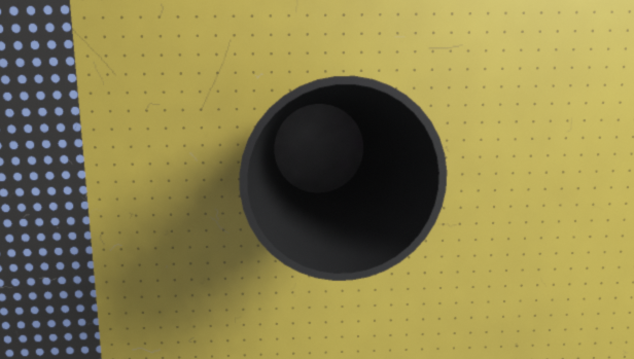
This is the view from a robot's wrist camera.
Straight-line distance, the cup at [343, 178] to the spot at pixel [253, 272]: 7.5 centimeters.
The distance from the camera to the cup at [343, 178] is 30.5 centimeters.
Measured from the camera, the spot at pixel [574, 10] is 30.4 centimeters away.
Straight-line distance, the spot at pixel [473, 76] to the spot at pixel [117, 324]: 24.6 centimeters.
